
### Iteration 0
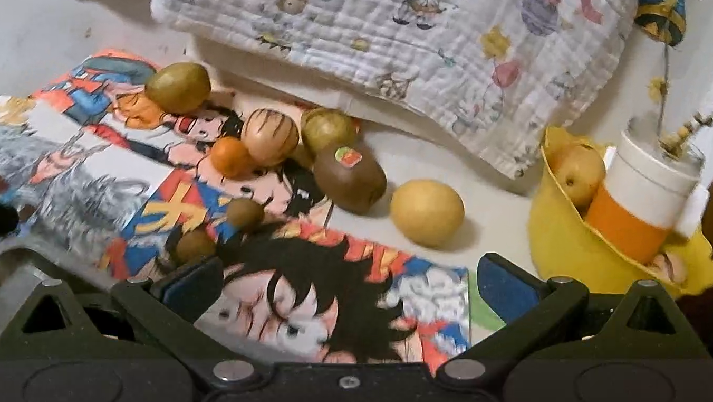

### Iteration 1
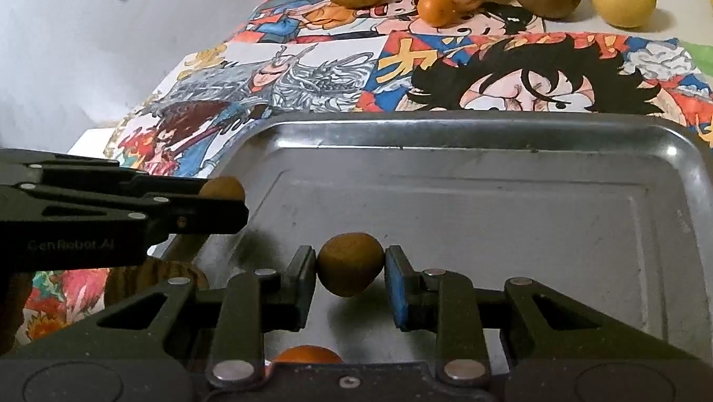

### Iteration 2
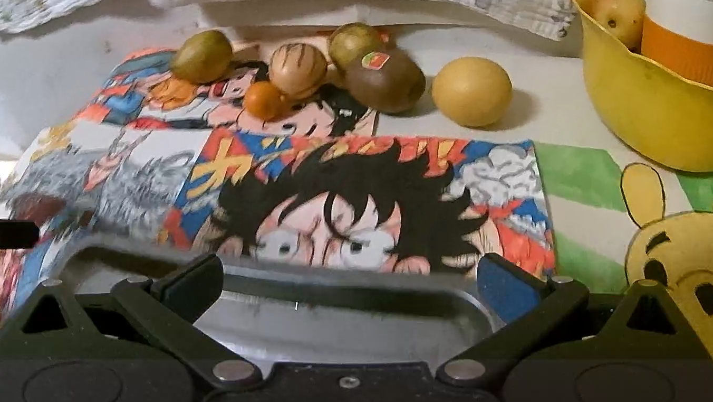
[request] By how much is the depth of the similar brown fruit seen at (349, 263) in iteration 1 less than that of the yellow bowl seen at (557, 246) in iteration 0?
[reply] 5.8 inches
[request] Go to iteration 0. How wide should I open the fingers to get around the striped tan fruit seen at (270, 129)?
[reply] Approx. 2.0 inches
